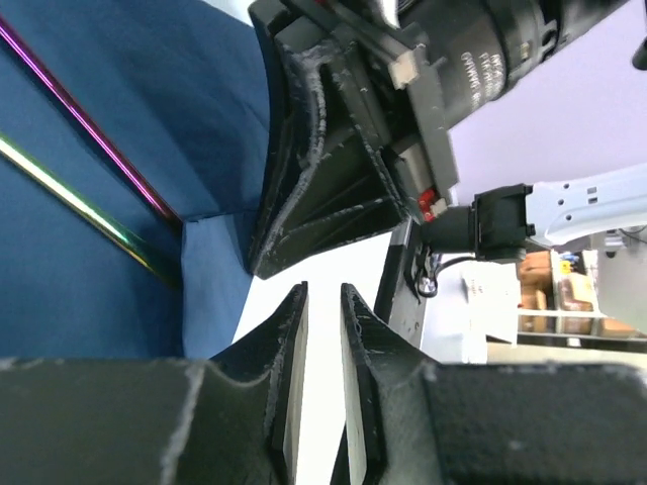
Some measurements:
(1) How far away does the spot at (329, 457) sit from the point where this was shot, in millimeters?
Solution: 281 mm
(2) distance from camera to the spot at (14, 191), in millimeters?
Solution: 110 mm
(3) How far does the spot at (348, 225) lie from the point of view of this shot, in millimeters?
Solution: 195 mm
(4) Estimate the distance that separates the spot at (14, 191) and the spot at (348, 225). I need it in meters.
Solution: 0.130 m
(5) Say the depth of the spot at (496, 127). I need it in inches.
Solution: 28.3 in
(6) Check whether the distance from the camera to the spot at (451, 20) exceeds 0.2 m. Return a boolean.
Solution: false
